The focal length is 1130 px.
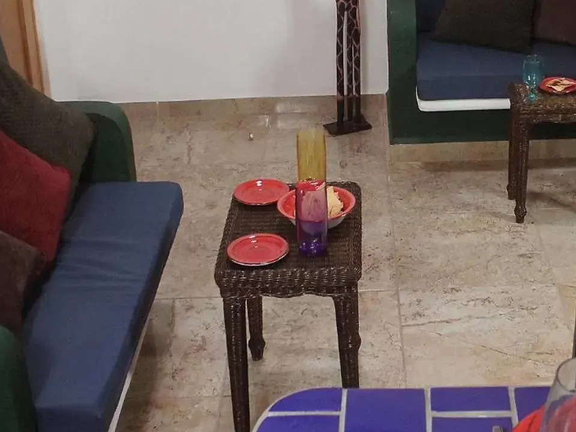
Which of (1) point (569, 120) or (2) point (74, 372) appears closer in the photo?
(2) point (74, 372)

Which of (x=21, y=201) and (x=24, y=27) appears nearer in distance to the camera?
(x=21, y=201)

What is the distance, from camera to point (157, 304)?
3568mm

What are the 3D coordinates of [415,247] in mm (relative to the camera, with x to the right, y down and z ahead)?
(434, 107, 3834)

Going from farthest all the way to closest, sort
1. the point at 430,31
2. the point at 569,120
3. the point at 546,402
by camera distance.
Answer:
the point at 430,31 > the point at 569,120 > the point at 546,402

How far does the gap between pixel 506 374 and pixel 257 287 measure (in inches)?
35.1

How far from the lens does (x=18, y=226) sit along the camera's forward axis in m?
2.78

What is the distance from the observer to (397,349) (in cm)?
324

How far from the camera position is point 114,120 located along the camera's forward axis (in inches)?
131

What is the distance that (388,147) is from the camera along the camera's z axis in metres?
4.63

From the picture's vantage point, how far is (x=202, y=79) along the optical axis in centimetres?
506

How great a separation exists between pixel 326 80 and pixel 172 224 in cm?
199

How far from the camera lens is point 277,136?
484 cm

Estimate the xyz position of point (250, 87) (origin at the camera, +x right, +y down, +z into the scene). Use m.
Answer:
(-0.17, -0.58, 5.07)

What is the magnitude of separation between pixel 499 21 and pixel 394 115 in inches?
21.8

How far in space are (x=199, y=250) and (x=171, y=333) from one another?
55 cm

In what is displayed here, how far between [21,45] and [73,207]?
1.48m

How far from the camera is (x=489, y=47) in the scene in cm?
436

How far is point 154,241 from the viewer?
9.94 feet

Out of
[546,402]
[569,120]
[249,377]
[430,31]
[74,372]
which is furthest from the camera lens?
[430,31]

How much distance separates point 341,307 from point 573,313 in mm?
1046

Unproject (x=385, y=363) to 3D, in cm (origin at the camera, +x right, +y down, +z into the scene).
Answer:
(27, 41, 318)
